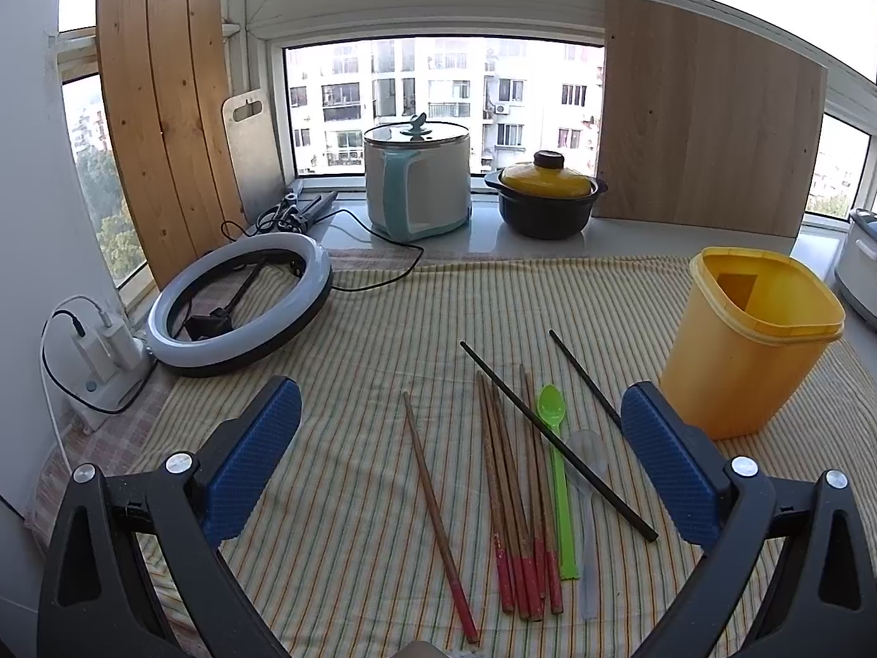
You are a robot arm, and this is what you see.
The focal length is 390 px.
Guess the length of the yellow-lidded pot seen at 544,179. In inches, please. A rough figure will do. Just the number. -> 5
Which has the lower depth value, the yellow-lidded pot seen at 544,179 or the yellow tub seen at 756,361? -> yellow tub
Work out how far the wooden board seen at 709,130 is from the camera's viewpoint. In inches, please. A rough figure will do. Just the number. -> 23
